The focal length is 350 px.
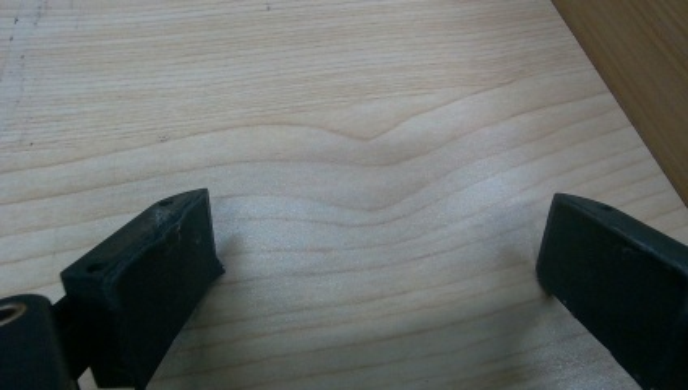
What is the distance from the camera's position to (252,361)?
9.0 centimetres

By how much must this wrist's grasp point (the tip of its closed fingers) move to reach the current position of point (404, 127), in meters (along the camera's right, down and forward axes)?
(0.011, -0.029, 0.008)

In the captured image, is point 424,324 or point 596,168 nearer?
point 424,324

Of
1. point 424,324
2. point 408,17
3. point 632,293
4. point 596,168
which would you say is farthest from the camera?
point 408,17

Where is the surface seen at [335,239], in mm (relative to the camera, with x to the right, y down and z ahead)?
(-2, 13, 104)

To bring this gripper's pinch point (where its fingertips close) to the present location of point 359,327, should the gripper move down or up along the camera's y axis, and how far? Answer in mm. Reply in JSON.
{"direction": "down", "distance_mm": 29}

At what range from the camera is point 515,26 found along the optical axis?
141mm

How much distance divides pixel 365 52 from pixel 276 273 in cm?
8.8

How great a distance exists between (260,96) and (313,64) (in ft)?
0.079

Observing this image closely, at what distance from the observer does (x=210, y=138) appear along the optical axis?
0.117 m

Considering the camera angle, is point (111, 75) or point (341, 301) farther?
point (111, 75)

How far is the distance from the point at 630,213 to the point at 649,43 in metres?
0.057

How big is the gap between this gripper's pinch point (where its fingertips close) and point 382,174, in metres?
0.013

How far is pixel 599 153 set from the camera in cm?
11.7

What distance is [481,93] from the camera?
4.99 inches

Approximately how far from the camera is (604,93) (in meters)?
0.128

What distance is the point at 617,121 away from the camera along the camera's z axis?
0.403 feet

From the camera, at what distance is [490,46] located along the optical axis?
5.37 inches

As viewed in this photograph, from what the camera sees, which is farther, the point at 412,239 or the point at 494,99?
the point at 494,99

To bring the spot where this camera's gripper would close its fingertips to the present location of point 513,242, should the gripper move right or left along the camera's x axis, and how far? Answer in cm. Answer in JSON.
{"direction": "right", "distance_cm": 4.0}

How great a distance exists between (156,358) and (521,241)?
3.87 inches

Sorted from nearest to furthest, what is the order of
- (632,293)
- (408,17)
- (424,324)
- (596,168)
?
(632,293), (424,324), (596,168), (408,17)

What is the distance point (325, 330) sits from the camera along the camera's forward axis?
3.68 inches

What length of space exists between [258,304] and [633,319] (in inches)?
3.29

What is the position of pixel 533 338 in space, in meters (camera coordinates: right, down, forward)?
(0.051, 0.039, 0.093)

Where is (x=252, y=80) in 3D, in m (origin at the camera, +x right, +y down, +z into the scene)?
(-0.033, -0.041, 0.128)

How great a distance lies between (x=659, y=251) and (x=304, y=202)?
0.083 meters
